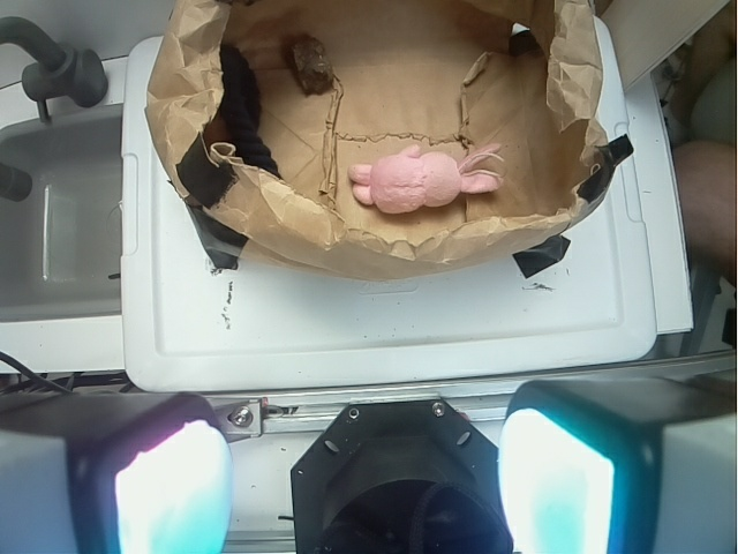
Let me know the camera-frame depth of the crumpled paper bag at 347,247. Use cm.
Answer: 16.6 centimetres
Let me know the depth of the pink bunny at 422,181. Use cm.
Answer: 26.3 centimetres
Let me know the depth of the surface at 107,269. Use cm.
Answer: 36.4 centimetres
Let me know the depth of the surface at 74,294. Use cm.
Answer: 35.3 centimetres
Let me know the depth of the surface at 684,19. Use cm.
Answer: 22.4 centimetres
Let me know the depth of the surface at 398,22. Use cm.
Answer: 30.1 centimetres
